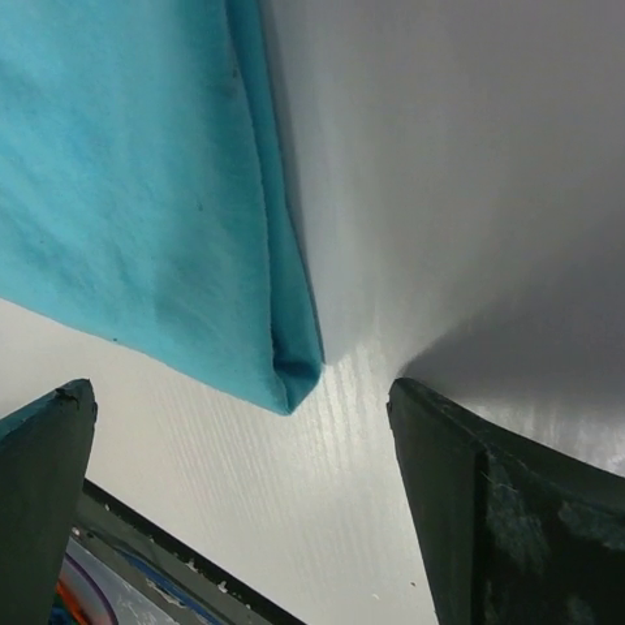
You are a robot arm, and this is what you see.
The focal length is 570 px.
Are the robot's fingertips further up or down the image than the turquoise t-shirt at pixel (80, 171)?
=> down
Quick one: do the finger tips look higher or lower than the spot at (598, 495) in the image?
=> higher
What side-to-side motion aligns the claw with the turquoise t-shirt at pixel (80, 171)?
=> left: 5.0 cm
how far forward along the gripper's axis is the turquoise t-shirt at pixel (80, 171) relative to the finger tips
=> 6.5 cm
